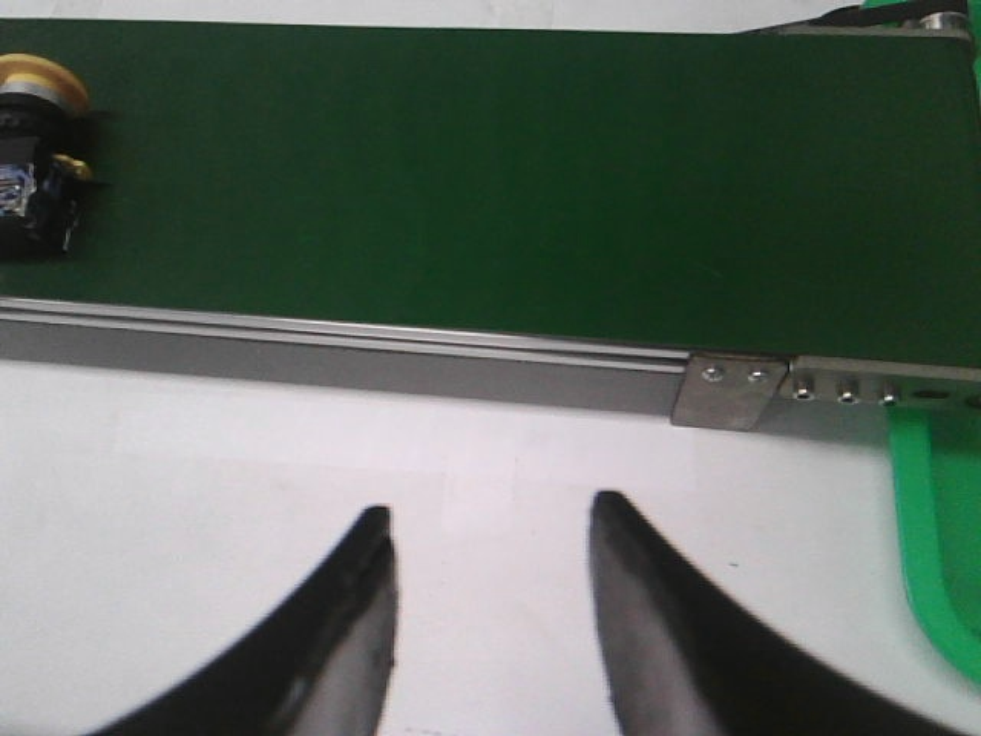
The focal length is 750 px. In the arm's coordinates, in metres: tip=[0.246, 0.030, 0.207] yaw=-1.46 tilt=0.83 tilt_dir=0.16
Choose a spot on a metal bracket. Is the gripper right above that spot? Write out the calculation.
Metal bracket: at (727, 390)
Where the gripper would land: (532, 666)
Offset right in the picture ≈ 0.079 m
Offset up in the picture ≈ 0.092 m
Picture right, in the arm's axes = (cos(yaw), sin(yaw)) = (cos(-1.46), sin(-1.46)) = (0.111, -0.994)
Picture up, in the arm's axes = (-sin(yaw), cos(yaw)) = (0.994, 0.111)
Move = offset right × picture right + offset up × picture up = 0.079 × (0.111, -0.994) + 0.092 × (0.994, 0.111) = (0.100, -0.068) m
Target = tip + move = (0.246, 0.030) + (0.100, -0.068) = (0.346, -0.038) m
Distance to move = √(0.100² + (-0.068)²) = 0.121 m
Lined up (within 0.02 m)? 0.121 ≥ 0.02, so no
